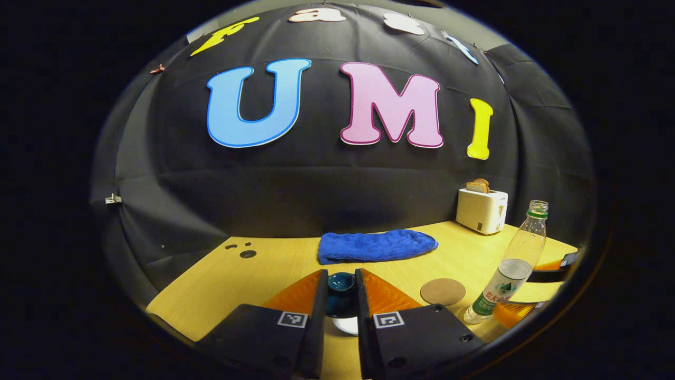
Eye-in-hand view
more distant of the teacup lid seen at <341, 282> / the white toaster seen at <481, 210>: white toaster
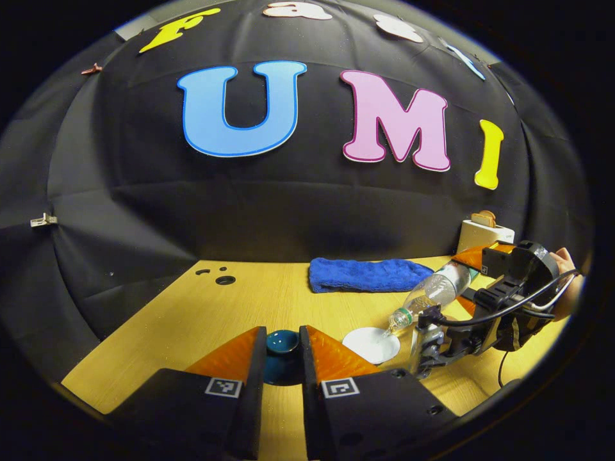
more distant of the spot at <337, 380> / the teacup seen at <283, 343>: teacup seen at <283, 343>
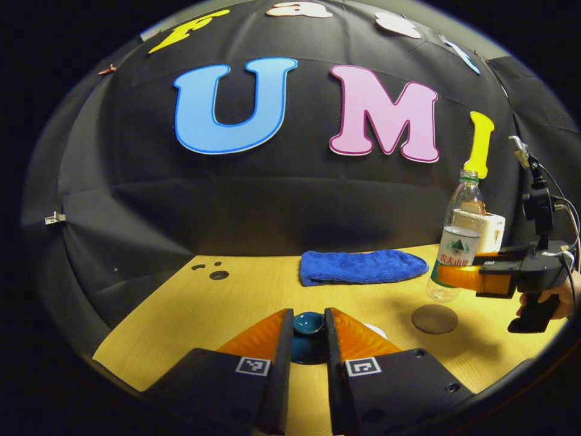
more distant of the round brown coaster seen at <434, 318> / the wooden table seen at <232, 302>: wooden table
